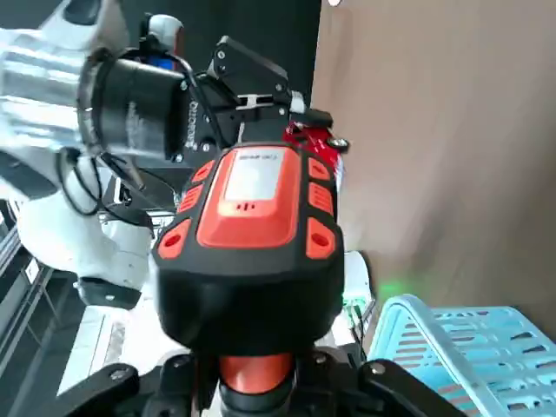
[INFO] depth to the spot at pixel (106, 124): 8.6 inches
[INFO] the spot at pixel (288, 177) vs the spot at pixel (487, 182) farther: The spot at pixel (487, 182)
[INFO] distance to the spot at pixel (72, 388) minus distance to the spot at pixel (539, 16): -13.0 inches
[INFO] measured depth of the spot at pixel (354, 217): 39.8 inches
